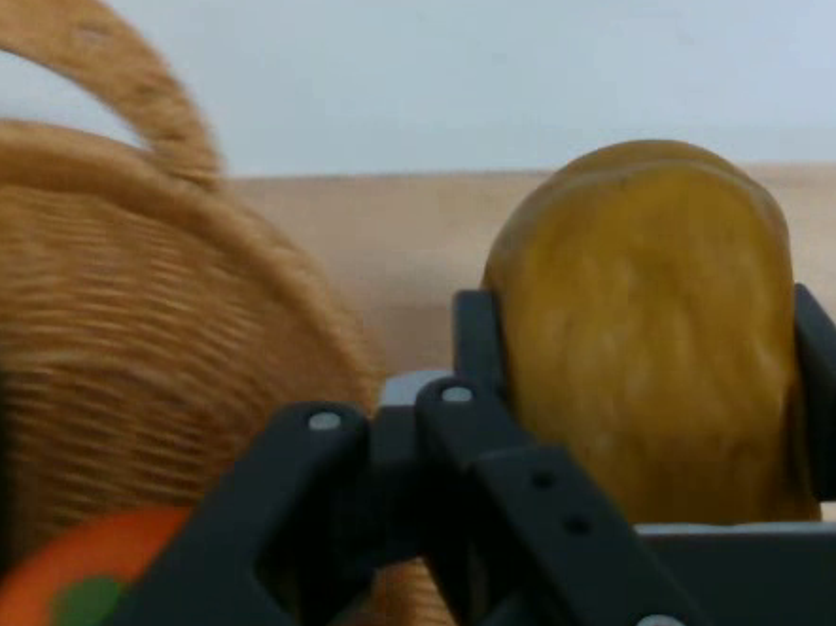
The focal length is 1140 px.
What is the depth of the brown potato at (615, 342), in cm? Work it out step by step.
Physical size ≈ 4.2 cm
Edges: (508, 355), (794, 322)
Apparent size = √((794 − 508)² + (355 − 322)²) = 288 px
Depth = focal length × physical size / apparent size = 1140 × 4.2 / 288 = 16.6 cm
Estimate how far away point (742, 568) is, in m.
0.113
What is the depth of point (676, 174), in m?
0.175
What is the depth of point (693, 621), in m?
0.095
